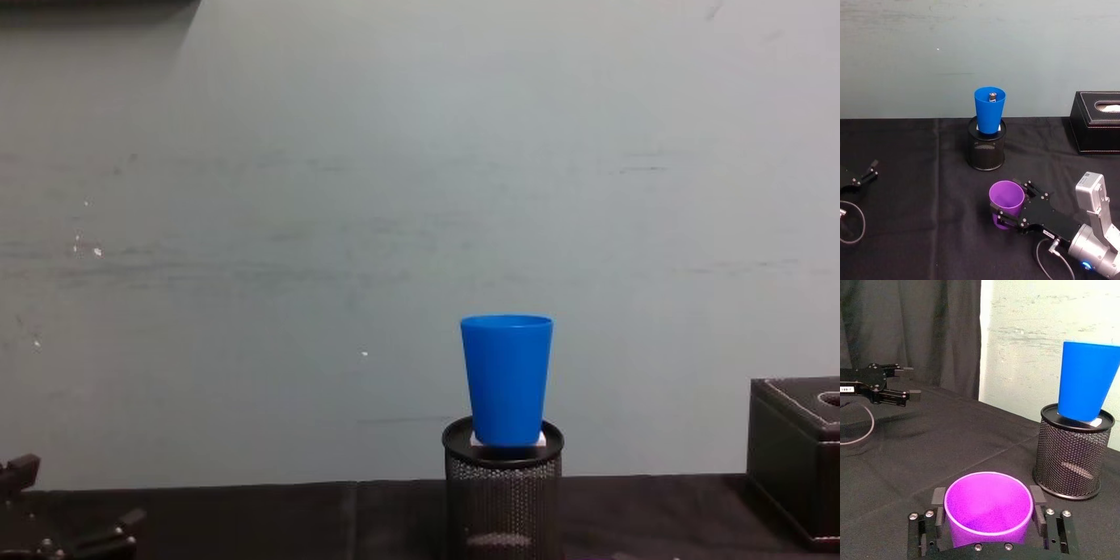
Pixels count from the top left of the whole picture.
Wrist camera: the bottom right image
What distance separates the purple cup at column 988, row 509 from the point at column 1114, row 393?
Somewhere around 642mm.
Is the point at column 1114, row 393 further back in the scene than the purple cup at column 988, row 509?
Yes.
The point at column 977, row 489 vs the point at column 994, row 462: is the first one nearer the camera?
Yes.
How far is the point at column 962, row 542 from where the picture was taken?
Around 133mm.
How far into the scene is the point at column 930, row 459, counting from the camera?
Approximately 362mm.
